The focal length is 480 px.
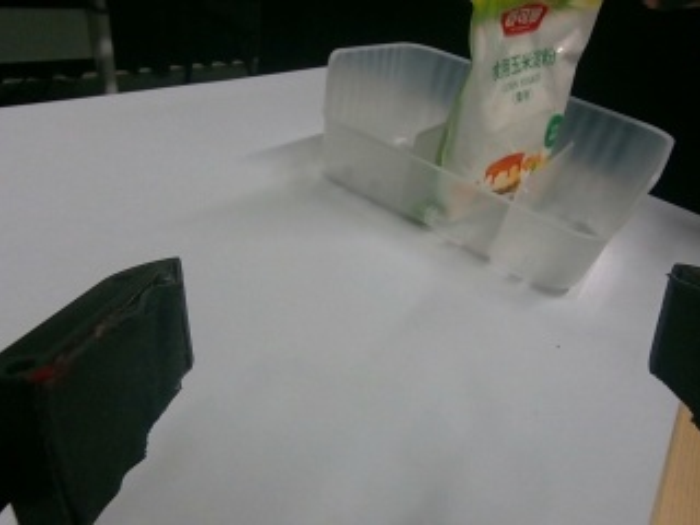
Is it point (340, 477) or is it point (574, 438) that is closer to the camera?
point (340, 477)

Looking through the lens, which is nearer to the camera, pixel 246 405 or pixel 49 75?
pixel 246 405

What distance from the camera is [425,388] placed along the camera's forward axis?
230 mm

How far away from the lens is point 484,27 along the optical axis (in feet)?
0.870

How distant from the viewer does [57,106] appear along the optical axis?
0.408 meters

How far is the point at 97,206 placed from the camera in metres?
0.305

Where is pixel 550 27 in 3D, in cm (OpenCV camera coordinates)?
(13.1, -15.3, 30.1)

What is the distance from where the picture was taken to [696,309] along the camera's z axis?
0.074 m

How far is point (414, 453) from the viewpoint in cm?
20.1

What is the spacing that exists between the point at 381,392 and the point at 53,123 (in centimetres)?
33.8

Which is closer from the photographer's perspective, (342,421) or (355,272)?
(342,421)

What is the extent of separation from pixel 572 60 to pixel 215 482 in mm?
341

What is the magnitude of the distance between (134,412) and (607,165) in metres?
0.388

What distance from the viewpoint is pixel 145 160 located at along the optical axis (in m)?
0.360

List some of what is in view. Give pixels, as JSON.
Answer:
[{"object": "bin", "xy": [394, 141]}]

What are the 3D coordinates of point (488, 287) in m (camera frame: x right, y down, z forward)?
(0.090, 0.016, 0.304)

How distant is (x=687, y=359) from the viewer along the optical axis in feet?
0.248

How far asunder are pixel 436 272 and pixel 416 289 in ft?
0.085
